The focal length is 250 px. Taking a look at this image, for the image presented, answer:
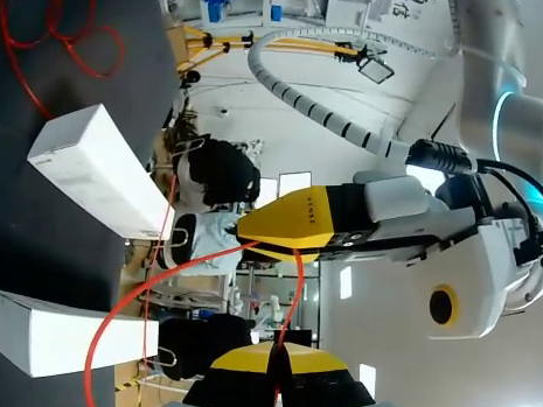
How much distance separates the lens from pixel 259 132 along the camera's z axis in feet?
10.25

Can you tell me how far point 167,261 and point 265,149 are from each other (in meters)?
2.41

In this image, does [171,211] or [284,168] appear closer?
[171,211]

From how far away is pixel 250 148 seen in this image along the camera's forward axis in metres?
2.47

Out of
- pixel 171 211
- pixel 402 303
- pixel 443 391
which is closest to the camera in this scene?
pixel 171 211

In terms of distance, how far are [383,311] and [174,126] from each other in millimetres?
3378

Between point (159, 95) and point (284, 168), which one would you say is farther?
point (284, 168)

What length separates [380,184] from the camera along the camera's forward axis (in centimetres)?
11.3

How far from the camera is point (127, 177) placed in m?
0.28

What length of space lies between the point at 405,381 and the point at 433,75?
10.979 ft

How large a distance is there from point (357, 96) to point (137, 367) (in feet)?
11.24

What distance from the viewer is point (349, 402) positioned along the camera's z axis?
47mm

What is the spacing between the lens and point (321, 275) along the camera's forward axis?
5301 mm

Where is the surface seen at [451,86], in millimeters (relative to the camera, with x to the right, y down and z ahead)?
(1672, -1195, 1694)

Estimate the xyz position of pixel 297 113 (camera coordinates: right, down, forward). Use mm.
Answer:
(295, -1078, 2794)

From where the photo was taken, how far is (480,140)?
20.8cm

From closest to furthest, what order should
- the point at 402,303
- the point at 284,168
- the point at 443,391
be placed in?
the point at 443,391 → the point at 402,303 → the point at 284,168

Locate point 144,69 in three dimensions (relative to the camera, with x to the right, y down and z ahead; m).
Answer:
(-0.281, -0.310, 0.439)

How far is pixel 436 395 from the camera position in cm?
130.9

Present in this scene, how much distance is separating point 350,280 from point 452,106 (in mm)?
3500

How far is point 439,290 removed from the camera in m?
0.12

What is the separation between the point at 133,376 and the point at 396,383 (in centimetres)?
277.9

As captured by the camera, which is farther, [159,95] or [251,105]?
[251,105]
